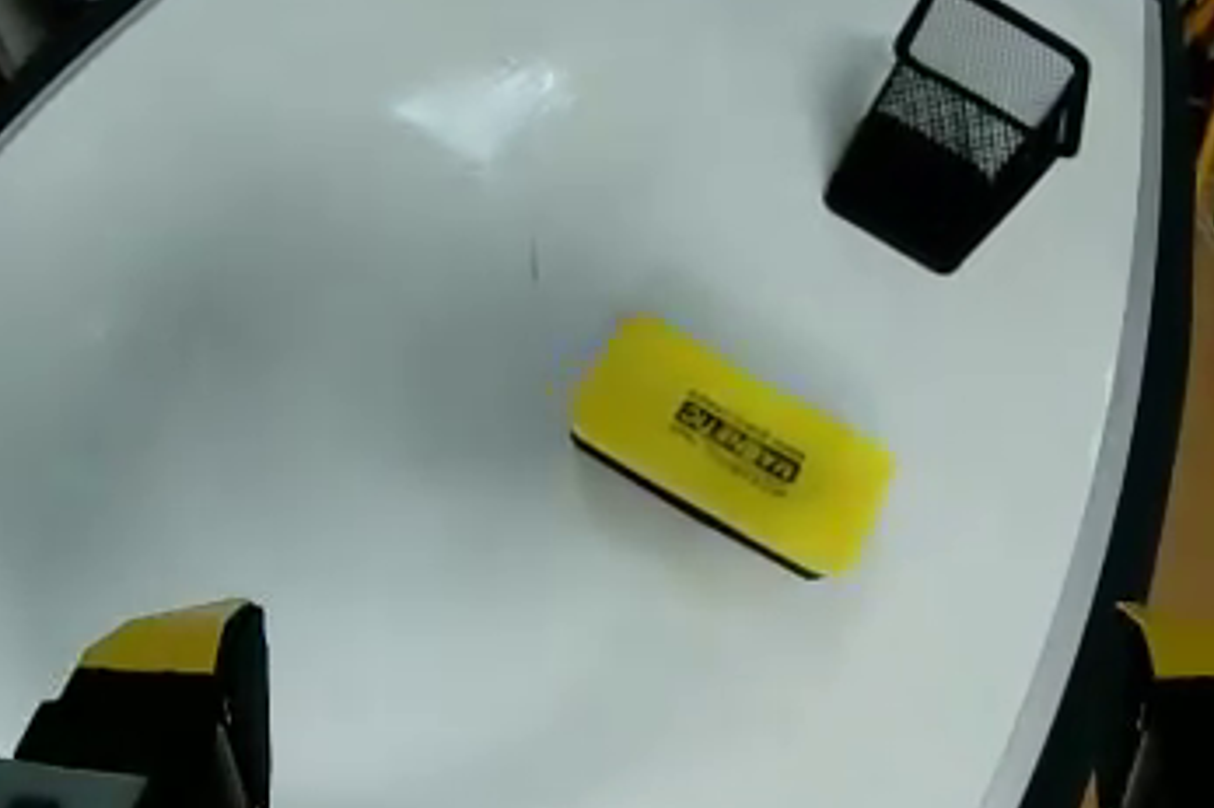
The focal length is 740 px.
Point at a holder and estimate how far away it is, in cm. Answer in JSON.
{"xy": [953, 120], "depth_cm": 25.8}
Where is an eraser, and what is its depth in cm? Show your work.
Position in the image: (732, 445)
Edges: (591, 367), (874, 529)
Size in pixels = sqrt((874 - 591)**2 + (529 - 367)**2) = 326 px
Physical size ~ 11.1 cm
Depth = focal length * physical size / size in pixels = 740 * 11.1 / 326 = 25.2 cm
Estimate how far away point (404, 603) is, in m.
0.224
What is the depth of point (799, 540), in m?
0.231
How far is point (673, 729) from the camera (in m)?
0.218
